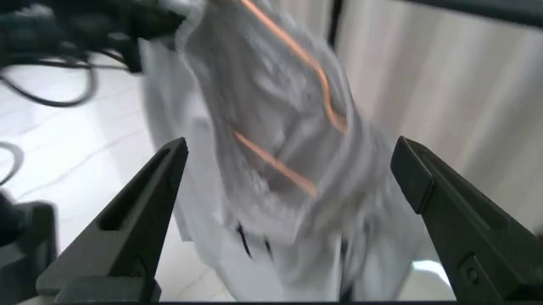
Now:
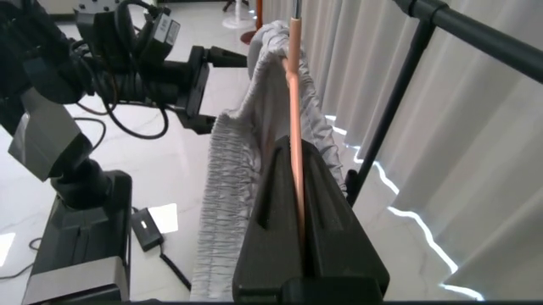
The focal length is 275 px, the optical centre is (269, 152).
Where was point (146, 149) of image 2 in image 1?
[79, 195]
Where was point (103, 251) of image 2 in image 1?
[18, 296]
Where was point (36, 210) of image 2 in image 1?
out of view
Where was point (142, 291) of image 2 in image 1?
out of view
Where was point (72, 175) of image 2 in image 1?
out of view
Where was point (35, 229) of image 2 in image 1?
out of view
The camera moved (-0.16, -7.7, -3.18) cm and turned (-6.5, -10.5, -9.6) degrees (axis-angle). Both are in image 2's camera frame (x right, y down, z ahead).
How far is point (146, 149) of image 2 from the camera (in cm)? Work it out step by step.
Same point in image 1: (79, 195)
Lens distortion: small
Corrected for the turn = (79, 195) rotated by (6.5, 10.5, 9.6) degrees = (145, 136)
Parallax in y = 136 - 149 = -13 px
Pixels from centre = 136 - 152 = -16 px
Depth = (focal length × move down - pixels from centre × move ahead) / parallax = (275 × (-7.7) - (-16) × (-3.18)) / (-13) = (-2117.5 - 50.88) / (-13) = -2168.38 / (-13) = 166.8 cm
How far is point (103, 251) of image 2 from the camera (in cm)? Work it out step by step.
Same point in image 1: (18, 296)
Lens distortion: small
Corrected for the turn = (18, 296) rotated by (6.5, 10.5, 9.6) degrees = (91, 211)
Parallax in y = 211 - 251 = -40 px
Pixels from centre = 211 - 152 = 59 px
Depth = (focal length × move down - pixels from centre × move ahead) / parallax = (275 × (-7.7) - 59 × (-3.18)) / (-40) = (-2117.5 - (-187.62)) / (-40) = -1929.88 / (-40) = 48.2 cm
